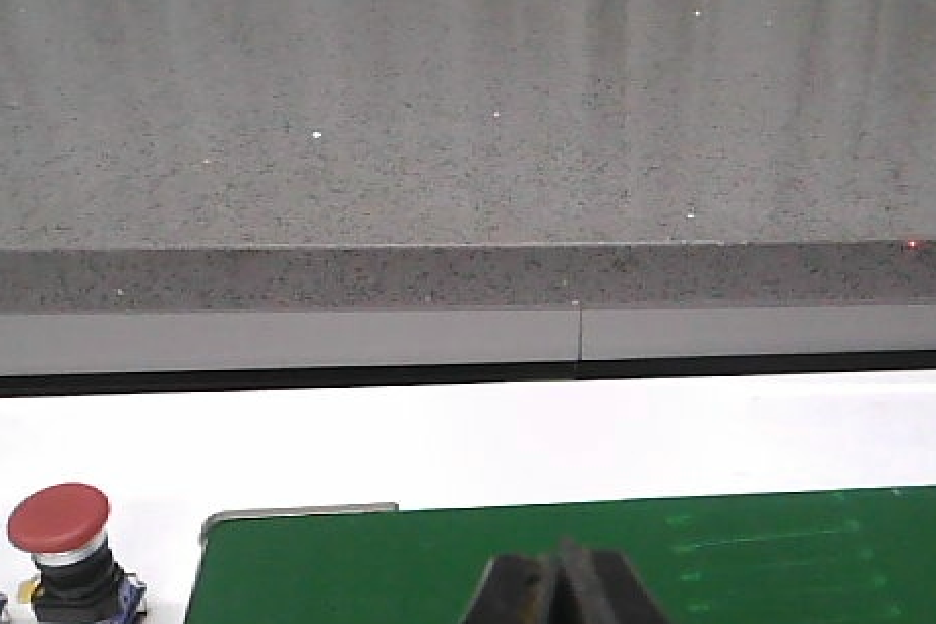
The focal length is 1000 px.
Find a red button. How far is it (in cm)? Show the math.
Location: (57, 517)
Opposite edges: (11, 518), (106, 518)
Size in the image = 106 - 11 = 95 px
Real size ~ 3.7 cm
Depth = focal length * real size / size in the image = 1000 * 3.7 / 95 = 38.9 cm
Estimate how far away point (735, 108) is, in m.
0.705
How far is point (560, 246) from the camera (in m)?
0.547
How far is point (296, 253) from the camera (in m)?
0.539
